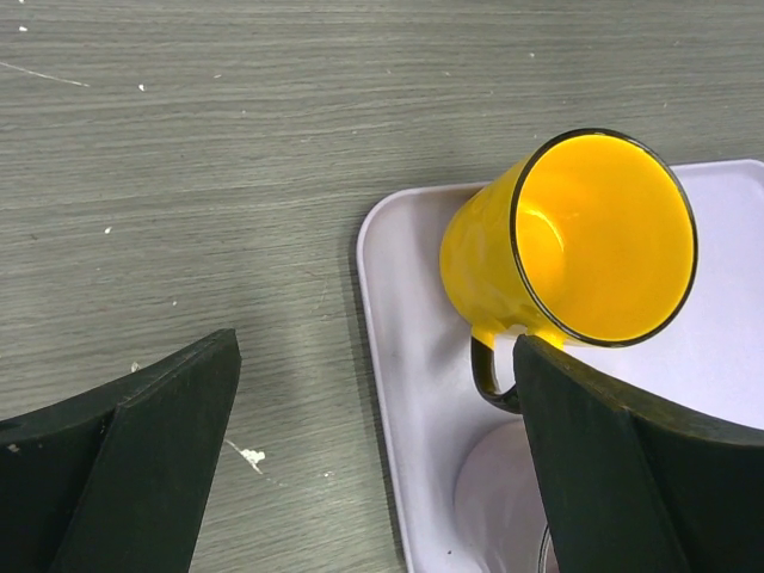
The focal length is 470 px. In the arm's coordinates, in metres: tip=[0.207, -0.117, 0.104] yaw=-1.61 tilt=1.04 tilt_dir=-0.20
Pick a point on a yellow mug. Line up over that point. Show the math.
Yellow mug: pixel (577, 247)
Spot straight below the gripper: (327, 344)
Gap right in the image: about 0.131 m
Gap up in the image: about 0.053 m
Image right, in the arm's axes = (cos(yaw), sin(yaw)) = (cos(-1.61), sin(-1.61)) = (-0.039, -0.999)
Image up, in the arm's axes = (-sin(yaw), cos(yaw)) = (0.999, -0.039)
Move = gap right * image right + gap up * image up = 0.131 * (-0.039, -0.999) + 0.053 * (0.999, -0.039) = (0.048, -0.133) m
Target = tip + move = (0.207, -0.117) + (0.048, -0.133) = (0.255, -0.250) m
Length of the move = sqrt(0.048^2 + (-0.133)^2) = 0.141 m
Already lined up (within 0.02 m)? 0.141 >= 0.02, so no
